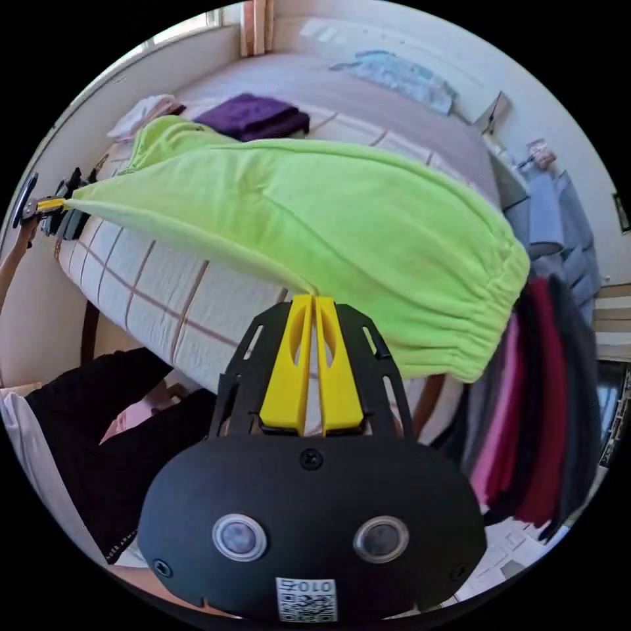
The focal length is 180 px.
| pixel column 297, row 470 camera depth | 4.3cm |
| pixel column 335, row 445 camera depth | 4.8cm |
| depth to pixel column 231, row 467 | 4.1cm |
| pixel column 311, row 478 camera range | 4.1cm |
